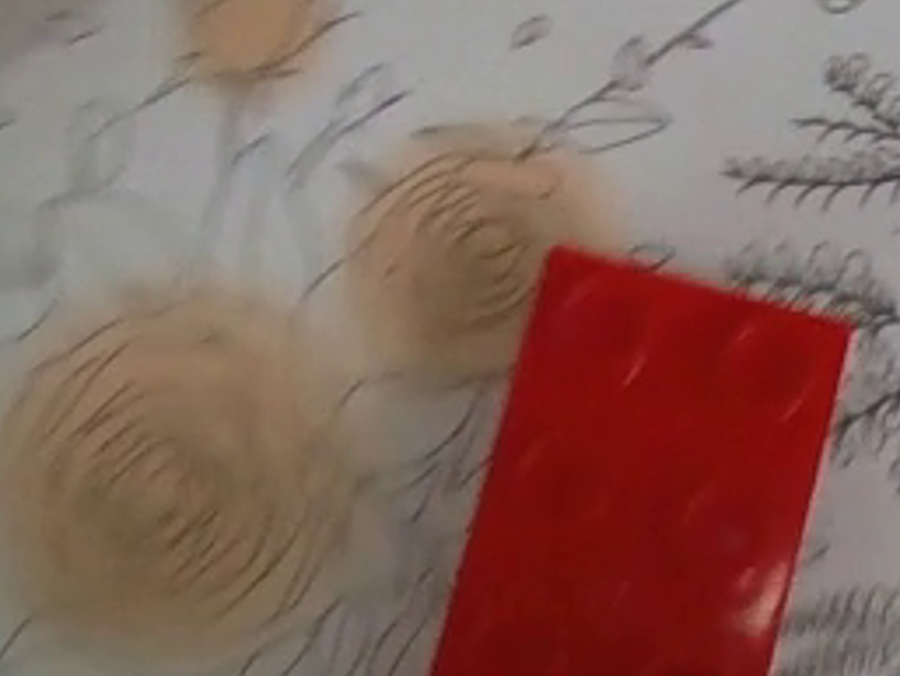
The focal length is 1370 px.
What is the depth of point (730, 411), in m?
0.13
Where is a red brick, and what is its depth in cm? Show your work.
Pixel: (621, 593)
Endpoints: (461, 557), (775, 641)
Size in the image = sqrt((775 - 461)**2 + (641 - 557)**2) = 325 px
Physical size ~ 3.1 cm
Depth = focal length * physical size / size in the image = 1370 * 3.1 / 325 = 13.1 cm
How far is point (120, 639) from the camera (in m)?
0.15
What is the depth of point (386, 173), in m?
0.15
